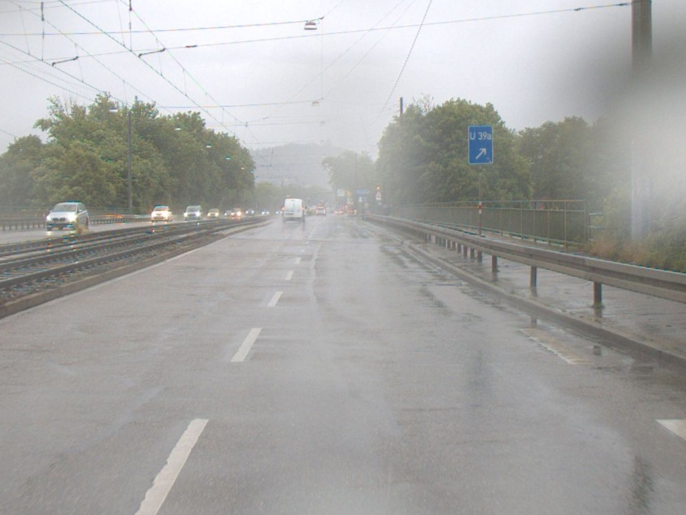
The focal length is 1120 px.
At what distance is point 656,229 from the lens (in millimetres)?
27479

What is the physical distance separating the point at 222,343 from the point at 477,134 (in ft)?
53.5

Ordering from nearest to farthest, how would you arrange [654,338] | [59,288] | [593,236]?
[654,338], [59,288], [593,236]

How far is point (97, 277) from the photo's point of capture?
20.9 meters

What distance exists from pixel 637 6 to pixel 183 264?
12.5 meters

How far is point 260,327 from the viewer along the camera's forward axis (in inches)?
545

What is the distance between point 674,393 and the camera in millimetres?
9189

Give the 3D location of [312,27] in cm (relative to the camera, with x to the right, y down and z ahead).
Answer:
(-131, -945, 4783)

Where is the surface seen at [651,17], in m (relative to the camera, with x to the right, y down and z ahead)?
(7.40, -5.47, 26.42)

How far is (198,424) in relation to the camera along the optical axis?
7702 millimetres

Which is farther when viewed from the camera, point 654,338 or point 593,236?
point 593,236

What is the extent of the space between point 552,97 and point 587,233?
4.82m

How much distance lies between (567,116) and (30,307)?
15.5m

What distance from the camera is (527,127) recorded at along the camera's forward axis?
89.6ft

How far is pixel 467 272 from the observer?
23879 mm

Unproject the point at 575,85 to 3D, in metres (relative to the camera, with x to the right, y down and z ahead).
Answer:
(5.69, -4.02, 27.11)

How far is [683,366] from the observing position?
35.6ft

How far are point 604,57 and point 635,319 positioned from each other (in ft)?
46.2

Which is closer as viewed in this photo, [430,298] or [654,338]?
[654,338]

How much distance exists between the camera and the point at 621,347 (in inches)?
480

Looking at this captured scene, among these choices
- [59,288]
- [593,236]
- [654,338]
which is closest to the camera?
[654,338]

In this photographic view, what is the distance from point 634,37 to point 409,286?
7955 millimetres
